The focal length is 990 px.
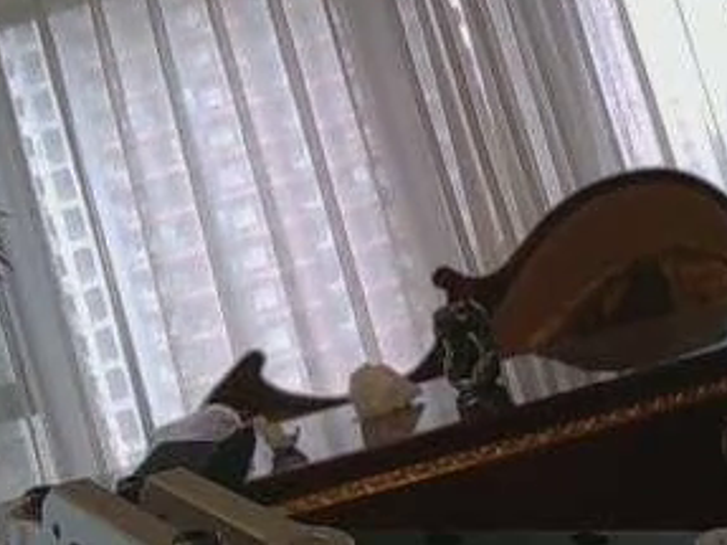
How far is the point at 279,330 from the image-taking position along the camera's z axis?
3.26 meters

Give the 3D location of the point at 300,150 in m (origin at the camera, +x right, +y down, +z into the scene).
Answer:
(-0.202, -0.401, 3.252)

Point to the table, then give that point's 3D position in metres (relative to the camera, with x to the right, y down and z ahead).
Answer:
(659, 419), at (0.273, 0.135, 0.898)

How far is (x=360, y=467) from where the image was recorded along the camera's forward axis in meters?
0.94

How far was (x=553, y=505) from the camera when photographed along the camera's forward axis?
913 millimetres

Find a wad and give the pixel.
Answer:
(378,389)

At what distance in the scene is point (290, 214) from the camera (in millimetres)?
3256

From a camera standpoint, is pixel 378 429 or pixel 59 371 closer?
pixel 378 429

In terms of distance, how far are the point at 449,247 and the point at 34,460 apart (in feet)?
5.01

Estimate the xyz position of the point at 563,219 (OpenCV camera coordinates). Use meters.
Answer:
(0.522, -0.140, 2.541)

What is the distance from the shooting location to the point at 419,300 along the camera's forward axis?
3.19 m

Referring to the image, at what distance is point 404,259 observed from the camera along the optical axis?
10.553 feet

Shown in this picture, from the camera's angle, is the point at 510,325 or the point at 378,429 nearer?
the point at 378,429

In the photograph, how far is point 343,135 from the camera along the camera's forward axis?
3237mm

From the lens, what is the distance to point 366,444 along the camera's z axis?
0.97 m

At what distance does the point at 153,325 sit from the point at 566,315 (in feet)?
4.98

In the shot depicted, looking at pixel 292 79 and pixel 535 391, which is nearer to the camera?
pixel 535 391

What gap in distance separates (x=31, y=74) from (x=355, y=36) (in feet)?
3.58

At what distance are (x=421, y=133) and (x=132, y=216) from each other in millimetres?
985
